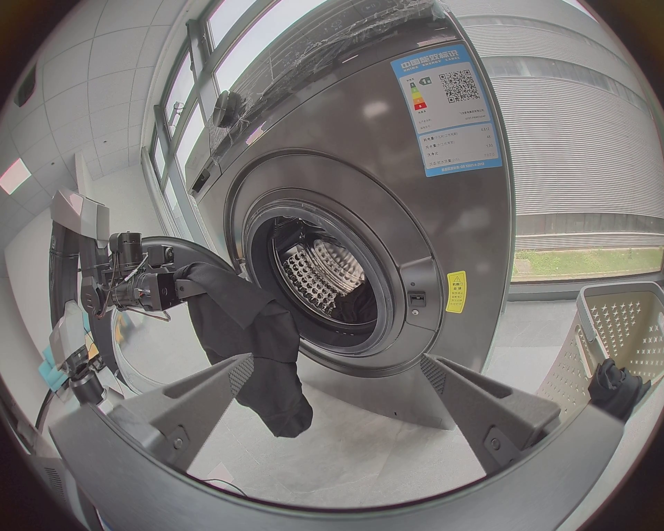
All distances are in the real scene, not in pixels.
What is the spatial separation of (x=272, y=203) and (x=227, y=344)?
228mm

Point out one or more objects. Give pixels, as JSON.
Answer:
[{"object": "dark cloth", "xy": [616, 387]}]

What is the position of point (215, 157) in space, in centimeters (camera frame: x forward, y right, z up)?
(25.4, -20.6, 19.0)

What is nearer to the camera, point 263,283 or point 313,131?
point 313,131

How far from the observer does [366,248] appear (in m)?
0.210

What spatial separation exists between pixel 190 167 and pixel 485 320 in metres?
0.624

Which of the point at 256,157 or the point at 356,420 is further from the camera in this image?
the point at 356,420

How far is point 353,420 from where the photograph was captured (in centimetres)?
44.6

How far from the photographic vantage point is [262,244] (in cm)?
37.0

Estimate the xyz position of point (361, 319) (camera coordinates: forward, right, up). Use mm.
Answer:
(412, 69, -128)

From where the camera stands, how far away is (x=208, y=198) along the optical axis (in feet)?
1.123

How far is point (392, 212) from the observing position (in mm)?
172

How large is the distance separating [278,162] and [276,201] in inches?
2.25

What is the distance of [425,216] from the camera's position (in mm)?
153

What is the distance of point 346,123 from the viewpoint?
0.144 metres

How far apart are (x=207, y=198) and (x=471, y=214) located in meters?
0.468

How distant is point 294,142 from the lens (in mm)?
181

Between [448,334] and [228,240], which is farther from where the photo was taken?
[228,240]
